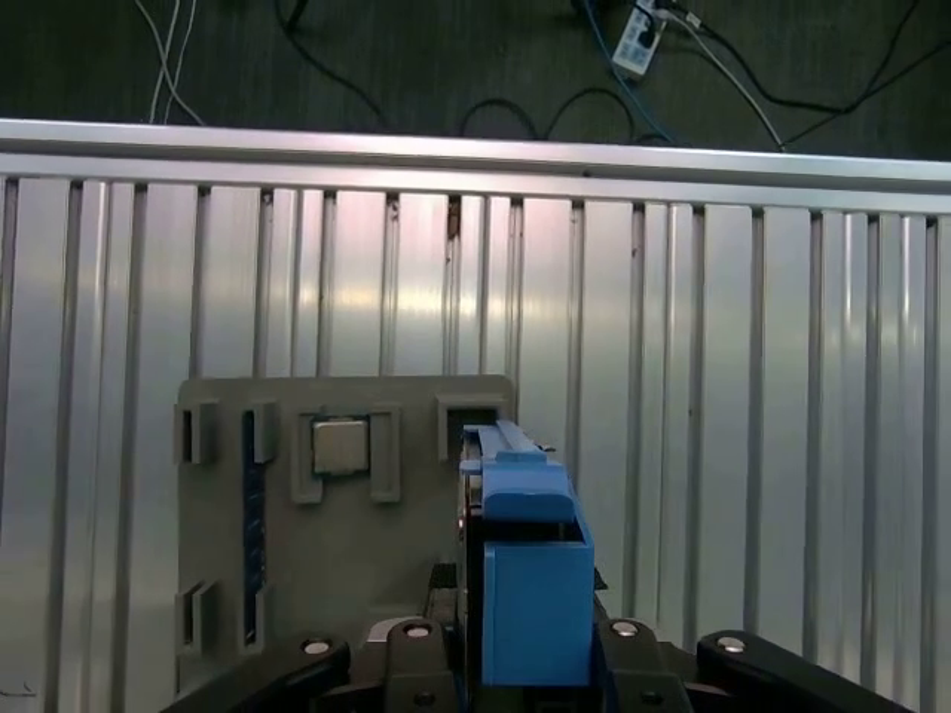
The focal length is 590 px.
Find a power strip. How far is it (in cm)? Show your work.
Location: (639, 43)
Edges: (625, 31), (657, 45)
Apparent span = √((657 - 625)² + (45 - 31)²) = 35 px
Real span ≈ 7.6 cm
Depth = focal length × real span / apparent span = 590 × 7.6 / 35 = 128.1 cm
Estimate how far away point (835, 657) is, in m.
0.380
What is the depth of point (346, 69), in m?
1.228
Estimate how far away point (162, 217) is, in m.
0.373
